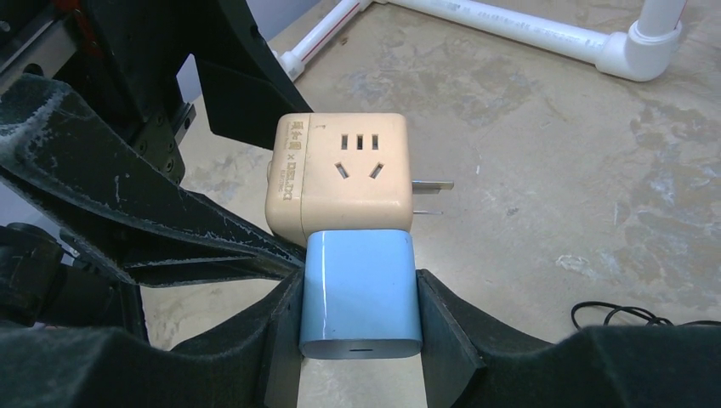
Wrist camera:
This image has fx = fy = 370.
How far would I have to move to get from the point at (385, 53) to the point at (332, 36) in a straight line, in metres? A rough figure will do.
Looks like 0.10 metres.
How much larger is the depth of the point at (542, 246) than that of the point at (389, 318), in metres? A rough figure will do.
Close to 0.17 metres.
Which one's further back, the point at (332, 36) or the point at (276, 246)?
I think the point at (332, 36).
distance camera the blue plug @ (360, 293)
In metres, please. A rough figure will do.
Estimated at 0.13 metres.
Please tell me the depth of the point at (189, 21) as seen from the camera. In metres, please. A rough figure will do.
I'd say 0.14 metres.
